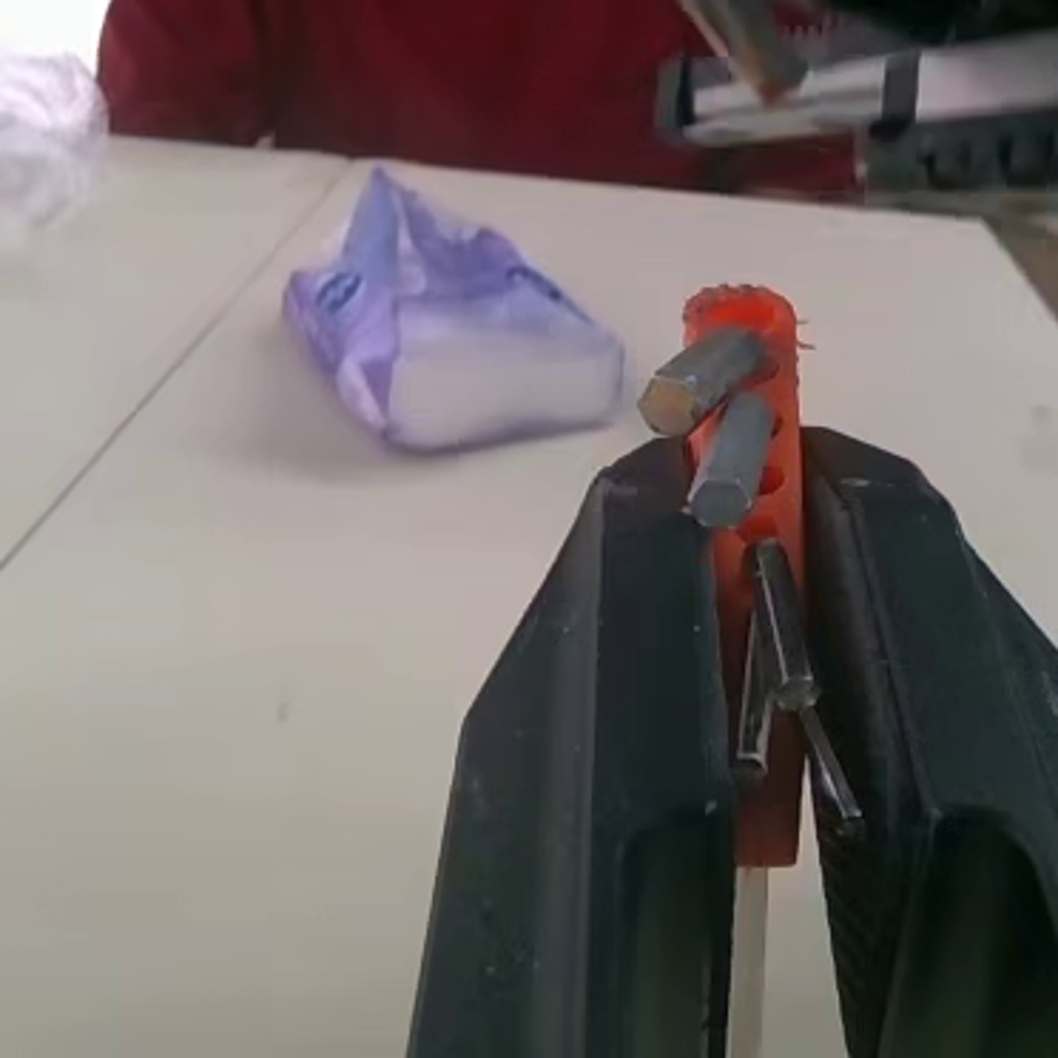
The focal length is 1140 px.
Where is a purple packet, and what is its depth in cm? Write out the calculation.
Position in the image: (445, 339)
Edge pixels: (340, 257), (560, 428)
Apparent span = sqrt((560 - 340)^2 + (428 - 257)^2) = 279 px
Real span ≈ 9.9 cm
Distance = focal length * real span / apparent span = 1140 * 9.9 / 279 = 40.5 cm
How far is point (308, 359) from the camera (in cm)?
44.5
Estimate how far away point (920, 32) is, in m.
0.117
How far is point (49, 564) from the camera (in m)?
0.320
